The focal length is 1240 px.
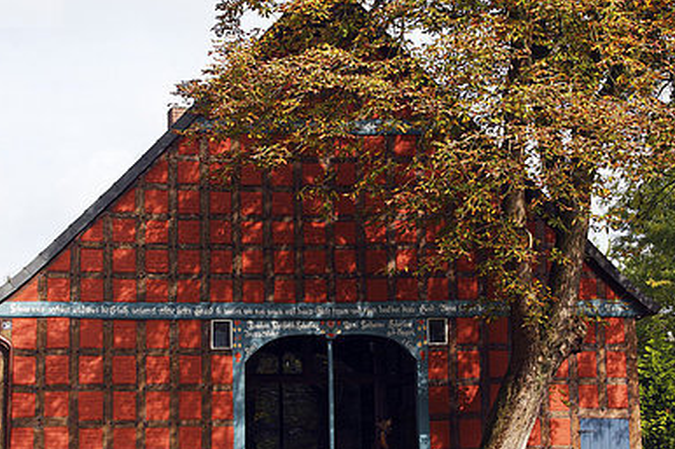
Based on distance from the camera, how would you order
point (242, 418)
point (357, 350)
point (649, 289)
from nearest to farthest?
point (242, 418) < point (357, 350) < point (649, 289)

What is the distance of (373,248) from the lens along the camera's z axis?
72.2ft

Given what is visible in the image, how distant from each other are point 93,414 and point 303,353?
18.7 feet

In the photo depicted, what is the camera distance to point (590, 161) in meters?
17.2

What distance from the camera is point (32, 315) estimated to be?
2061cm

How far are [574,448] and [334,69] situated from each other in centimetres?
808

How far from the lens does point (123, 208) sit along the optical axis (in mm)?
21328

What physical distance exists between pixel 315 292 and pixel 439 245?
430cm

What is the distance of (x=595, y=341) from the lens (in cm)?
2231

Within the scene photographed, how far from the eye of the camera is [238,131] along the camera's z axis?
1955cm

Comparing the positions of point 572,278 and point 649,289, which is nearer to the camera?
point 572,278

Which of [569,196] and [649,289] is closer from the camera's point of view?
[569,196]

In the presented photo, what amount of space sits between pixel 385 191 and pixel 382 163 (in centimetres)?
74

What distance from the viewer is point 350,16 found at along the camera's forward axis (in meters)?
20.1

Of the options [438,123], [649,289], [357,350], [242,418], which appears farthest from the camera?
[649,289]

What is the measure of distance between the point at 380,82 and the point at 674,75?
4.85m

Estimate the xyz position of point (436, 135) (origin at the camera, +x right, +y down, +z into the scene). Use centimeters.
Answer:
(161, -145, 2025)

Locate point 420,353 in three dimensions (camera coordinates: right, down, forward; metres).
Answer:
(1.46, 2.28, 21.78)

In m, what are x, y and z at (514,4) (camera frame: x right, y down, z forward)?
(2.63, -3.26, 18.46)

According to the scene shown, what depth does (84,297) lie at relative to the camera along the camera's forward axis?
2089 centimetres

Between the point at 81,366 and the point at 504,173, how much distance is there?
801 cm

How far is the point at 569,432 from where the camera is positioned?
22.0 m
